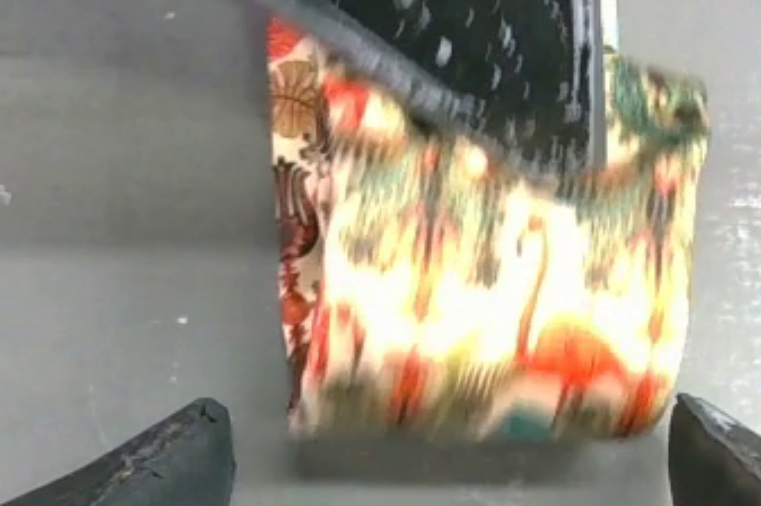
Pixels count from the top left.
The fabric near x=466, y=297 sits 0.03 m from the gripper's fingertips.
